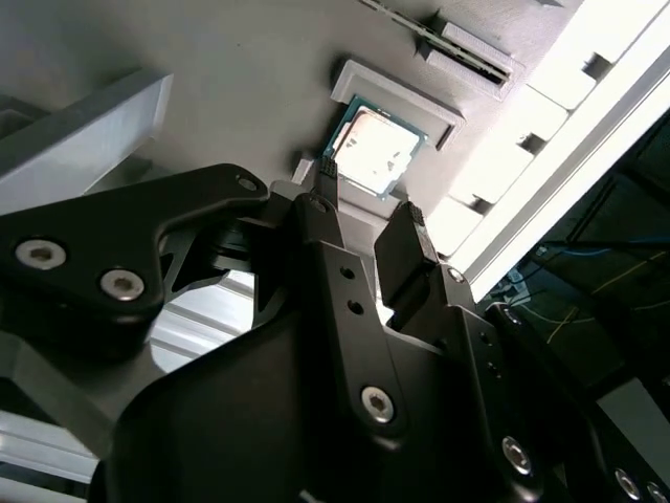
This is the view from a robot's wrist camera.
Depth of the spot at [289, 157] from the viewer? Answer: About 8.0 in.
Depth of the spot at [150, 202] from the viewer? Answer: About 3.5 in.
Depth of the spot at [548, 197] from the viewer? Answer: About 8.5 in.
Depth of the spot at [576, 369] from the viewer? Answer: About 59.9 in.
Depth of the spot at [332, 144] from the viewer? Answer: About 7.4 in.
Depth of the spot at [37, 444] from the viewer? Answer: About 15.7 in.
